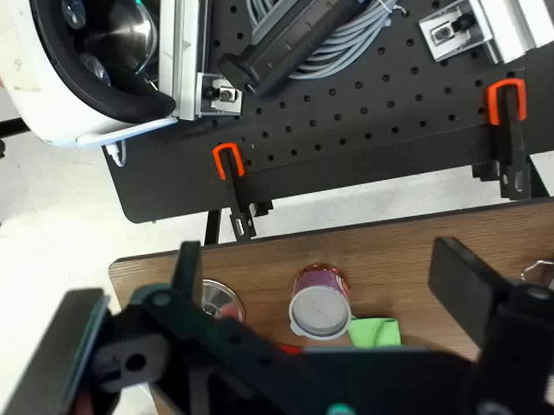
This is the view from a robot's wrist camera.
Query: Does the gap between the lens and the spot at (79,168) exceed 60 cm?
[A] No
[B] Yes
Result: [B]
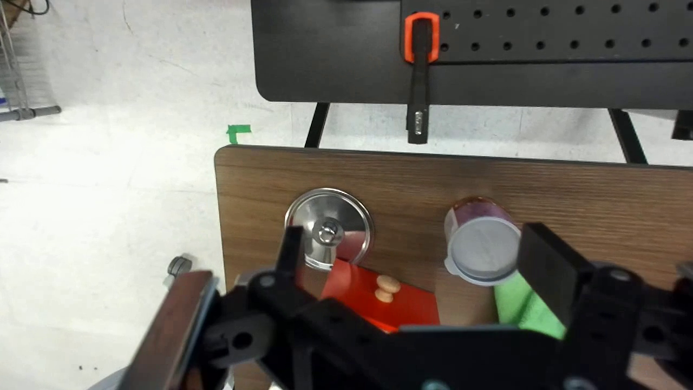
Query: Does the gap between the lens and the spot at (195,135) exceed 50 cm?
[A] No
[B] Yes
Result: [B]
